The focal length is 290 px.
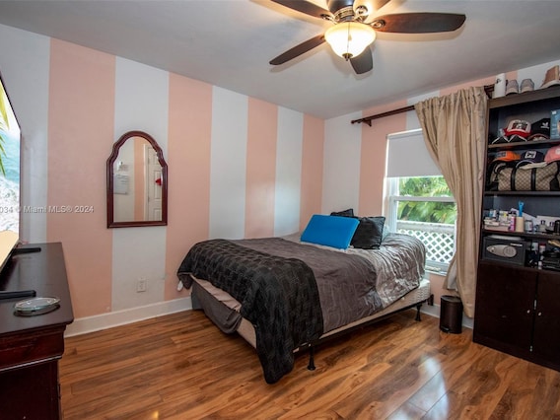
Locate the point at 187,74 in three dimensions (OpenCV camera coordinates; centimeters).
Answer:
(-93, -137, 295)

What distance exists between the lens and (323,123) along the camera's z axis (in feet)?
14.2

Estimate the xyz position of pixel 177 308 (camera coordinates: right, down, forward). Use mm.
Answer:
(-1068, 1028, 3053)

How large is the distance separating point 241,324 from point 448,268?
2.23 meters

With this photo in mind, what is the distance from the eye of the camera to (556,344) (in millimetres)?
2119

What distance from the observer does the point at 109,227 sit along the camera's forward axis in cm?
264

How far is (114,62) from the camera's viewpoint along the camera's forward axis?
2.62 metres

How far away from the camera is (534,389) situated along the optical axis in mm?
1899

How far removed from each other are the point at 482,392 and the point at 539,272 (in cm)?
104

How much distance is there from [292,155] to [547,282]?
290cm

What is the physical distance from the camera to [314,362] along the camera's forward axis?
2148 mm

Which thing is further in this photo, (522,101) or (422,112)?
(422,112)

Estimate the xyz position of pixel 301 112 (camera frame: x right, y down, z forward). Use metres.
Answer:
(0.30, -1.35, 4.03)

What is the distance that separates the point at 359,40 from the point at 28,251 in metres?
2.37

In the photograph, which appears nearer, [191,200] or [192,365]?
[192,365]

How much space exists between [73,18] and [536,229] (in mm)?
3902

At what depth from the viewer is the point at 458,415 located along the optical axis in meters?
1.66

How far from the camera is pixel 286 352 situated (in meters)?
1.84

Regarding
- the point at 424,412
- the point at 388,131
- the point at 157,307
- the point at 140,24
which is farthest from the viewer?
the point at 388,131

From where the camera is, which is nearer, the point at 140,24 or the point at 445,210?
the point at 140,24

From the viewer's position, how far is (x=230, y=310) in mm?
2331

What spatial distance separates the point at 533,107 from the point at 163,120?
3.41 metres

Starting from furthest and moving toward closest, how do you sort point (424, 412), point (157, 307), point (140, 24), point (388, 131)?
point (388, 131) → point (157, 307) → point (140, 24) → point (424, 412)
